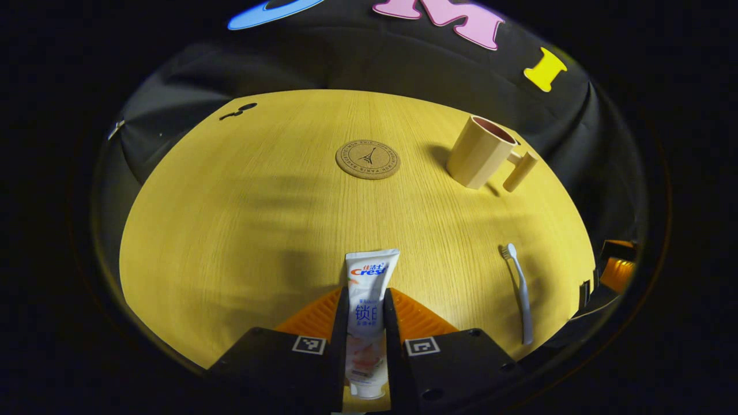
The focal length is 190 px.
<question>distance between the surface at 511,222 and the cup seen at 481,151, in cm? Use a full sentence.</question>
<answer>The real-world distance between the surface at 511,222 and the cup seen at 481,151 is approximately 13.6 centimeters.</answer>
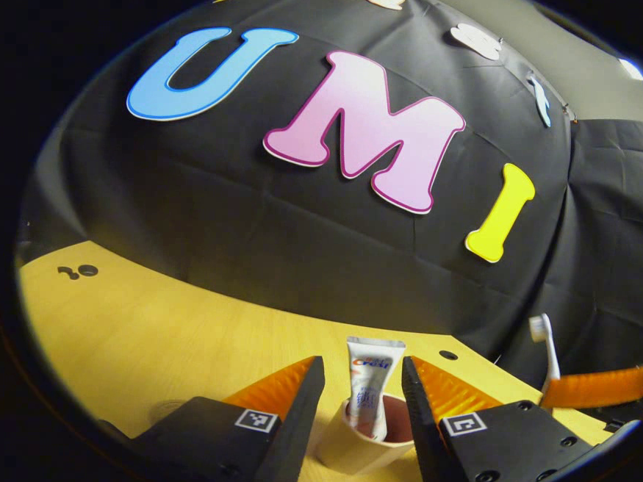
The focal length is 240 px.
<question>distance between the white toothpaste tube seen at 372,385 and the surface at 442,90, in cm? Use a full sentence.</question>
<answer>The real-world distance between the white toothpaste tube seen at 372,385 and the surface at 442,90 is approximately 64.2 centimeters.</answer>
